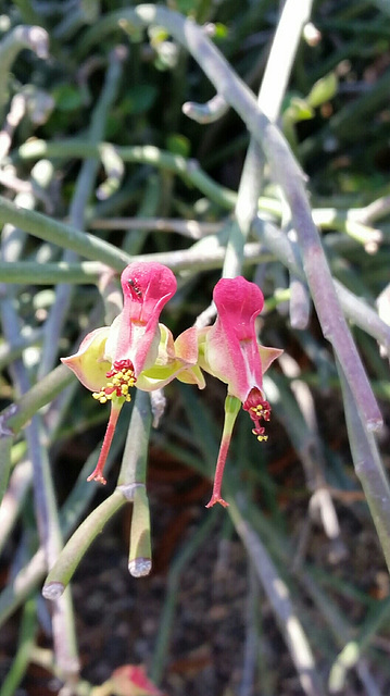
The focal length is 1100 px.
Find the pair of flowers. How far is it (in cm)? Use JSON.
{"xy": [179, 357], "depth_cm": 17.6}
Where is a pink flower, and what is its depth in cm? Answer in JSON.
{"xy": [236, 361], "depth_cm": 17.5}
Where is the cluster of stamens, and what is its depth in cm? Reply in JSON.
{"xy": [258, 412], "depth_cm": 17.6}
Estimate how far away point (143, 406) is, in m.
0.200
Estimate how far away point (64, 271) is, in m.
0.214
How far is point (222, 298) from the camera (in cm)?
17.5
